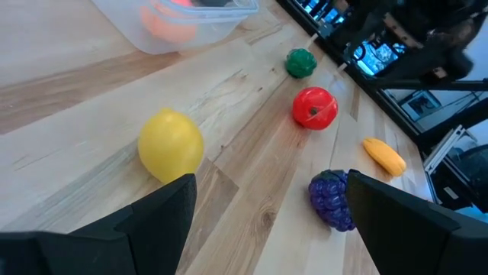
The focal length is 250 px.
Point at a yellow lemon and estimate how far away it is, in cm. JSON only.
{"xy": [170, 144], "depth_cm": 15.4}
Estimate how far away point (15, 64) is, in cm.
16.2
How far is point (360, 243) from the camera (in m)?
0.280
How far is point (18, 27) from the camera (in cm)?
17.8
